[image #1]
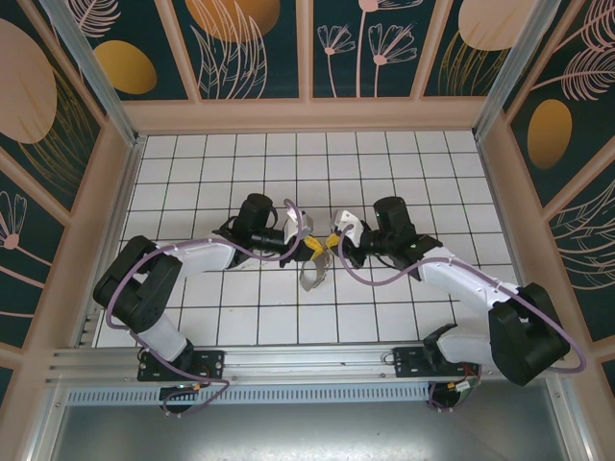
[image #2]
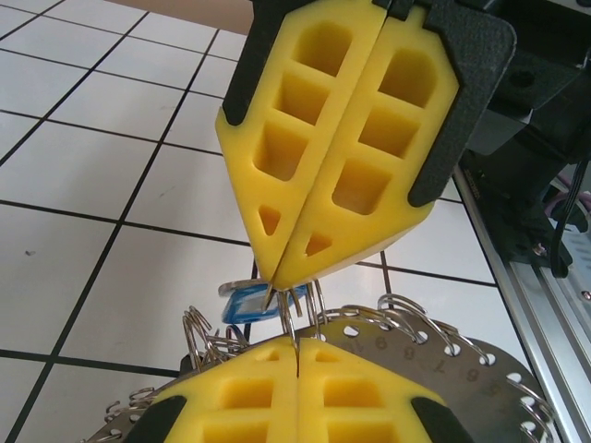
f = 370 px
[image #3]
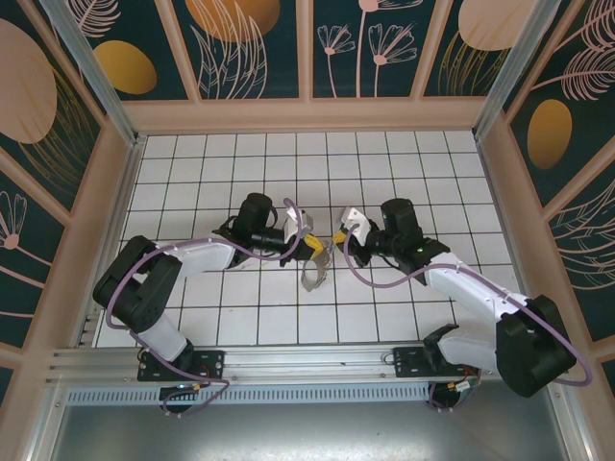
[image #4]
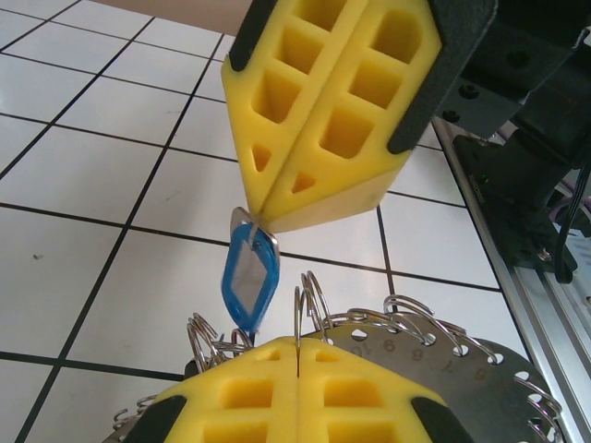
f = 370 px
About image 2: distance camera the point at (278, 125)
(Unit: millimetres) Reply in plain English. The depth of the point at (278, 125) is 78 mm.
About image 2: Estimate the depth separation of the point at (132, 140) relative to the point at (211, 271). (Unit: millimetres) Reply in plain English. The range offset of the point at (132, 140) beyond the point at (211, 271) is 73 mm.
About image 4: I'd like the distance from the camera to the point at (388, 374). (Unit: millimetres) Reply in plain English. The point at (388, 374) lies at roughly 73 mm from the camera.
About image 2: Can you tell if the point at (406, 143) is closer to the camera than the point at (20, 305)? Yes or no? yes
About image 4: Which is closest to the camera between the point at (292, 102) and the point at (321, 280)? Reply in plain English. Checking the point at (292, 102) against the point at (321, 280), the one with less depth is the point at (292, 102).
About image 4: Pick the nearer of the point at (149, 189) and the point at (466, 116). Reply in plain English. For the point at (149, 189) versus the point at (466, 116), closer to the camera is the point at (466, 116).
